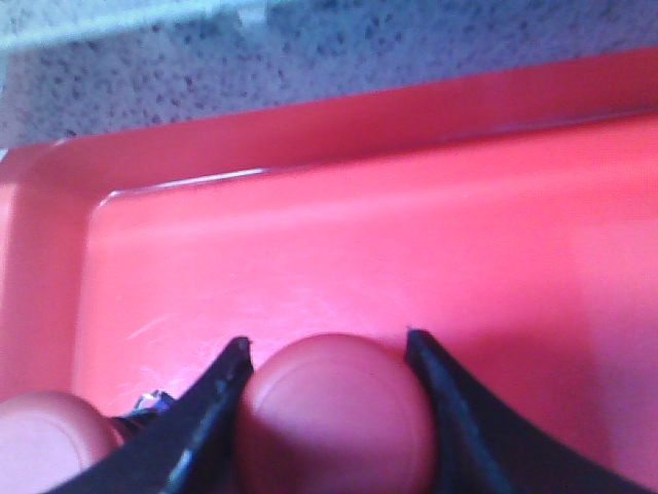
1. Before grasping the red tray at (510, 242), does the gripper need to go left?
No
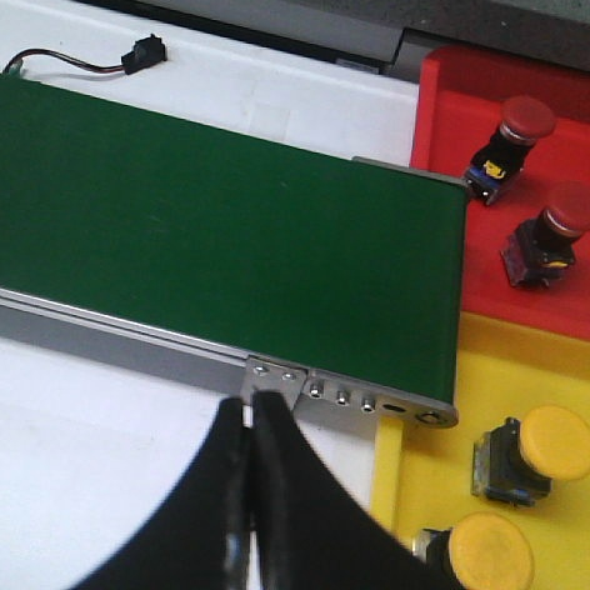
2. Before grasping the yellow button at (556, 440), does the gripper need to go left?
No
